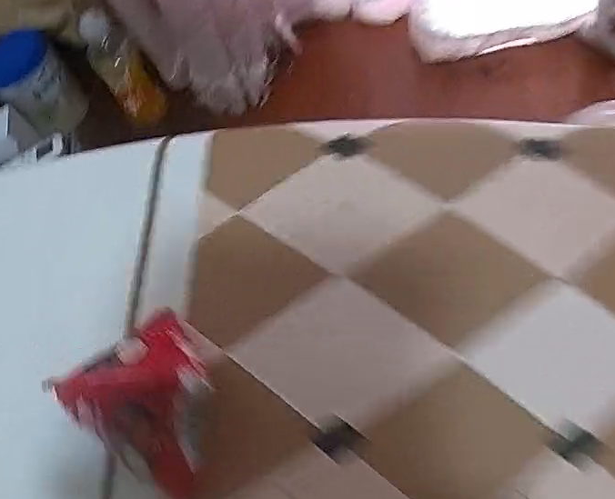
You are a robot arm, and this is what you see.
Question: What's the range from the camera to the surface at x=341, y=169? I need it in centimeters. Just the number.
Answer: 22.9

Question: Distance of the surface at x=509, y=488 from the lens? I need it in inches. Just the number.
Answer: 6.3

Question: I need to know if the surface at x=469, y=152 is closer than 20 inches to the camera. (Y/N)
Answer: Y

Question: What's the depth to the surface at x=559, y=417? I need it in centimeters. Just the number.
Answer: 16.9

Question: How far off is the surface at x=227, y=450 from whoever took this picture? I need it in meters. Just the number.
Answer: 0.182

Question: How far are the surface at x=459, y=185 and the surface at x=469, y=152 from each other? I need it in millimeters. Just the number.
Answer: 18

